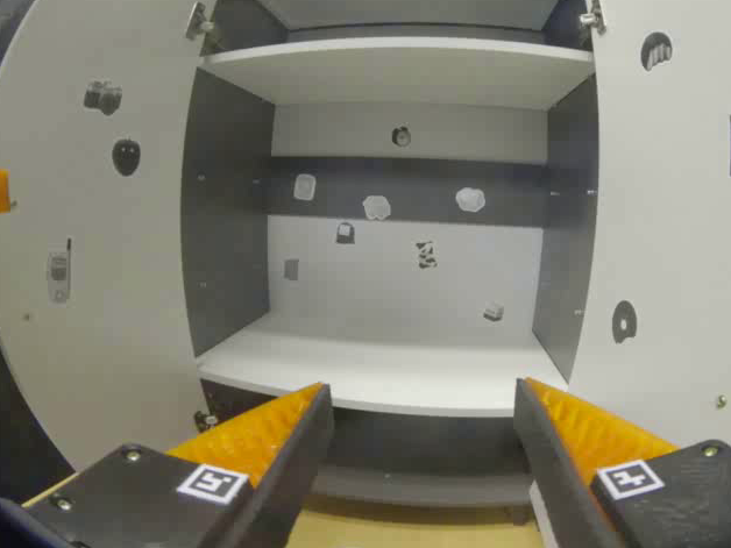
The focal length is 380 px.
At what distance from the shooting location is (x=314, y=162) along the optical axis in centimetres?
64.5

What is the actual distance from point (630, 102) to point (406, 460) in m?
0.656

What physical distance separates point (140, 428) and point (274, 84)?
0.551 meters

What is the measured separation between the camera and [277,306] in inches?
28.16

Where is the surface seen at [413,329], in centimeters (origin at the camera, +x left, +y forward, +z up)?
(-8.2, 64.1, -11.1)

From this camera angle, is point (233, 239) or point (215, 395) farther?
point (233, 239)

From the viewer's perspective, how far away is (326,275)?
2.244 ft

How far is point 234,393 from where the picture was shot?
0.478m

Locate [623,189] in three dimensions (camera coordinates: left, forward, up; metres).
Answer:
(-0.228, 0.267, 0.081)

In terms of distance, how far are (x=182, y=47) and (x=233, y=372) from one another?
45.7 cm

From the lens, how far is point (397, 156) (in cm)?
61.5

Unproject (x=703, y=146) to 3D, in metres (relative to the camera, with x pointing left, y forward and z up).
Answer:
(-0.205, 0.146, 0.084)

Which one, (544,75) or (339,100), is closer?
(544,75)

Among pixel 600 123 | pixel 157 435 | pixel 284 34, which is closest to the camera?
pixel 600 123

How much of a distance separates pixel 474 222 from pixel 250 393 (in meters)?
0.470

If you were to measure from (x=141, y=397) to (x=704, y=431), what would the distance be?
1.638 feet

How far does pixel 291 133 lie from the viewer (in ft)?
2.105

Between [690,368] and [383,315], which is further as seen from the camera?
[383,315]

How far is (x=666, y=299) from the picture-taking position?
201 mm

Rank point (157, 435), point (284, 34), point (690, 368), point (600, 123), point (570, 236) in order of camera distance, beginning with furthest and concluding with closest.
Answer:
1. point (284, 34)
2. point (570, 236)
3. point (157, 435)
4. point (600, 123)
5. point (690, 368)

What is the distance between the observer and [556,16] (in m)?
0.384

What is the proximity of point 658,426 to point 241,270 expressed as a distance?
1.955 ft

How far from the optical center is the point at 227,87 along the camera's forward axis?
46.3 centimetres
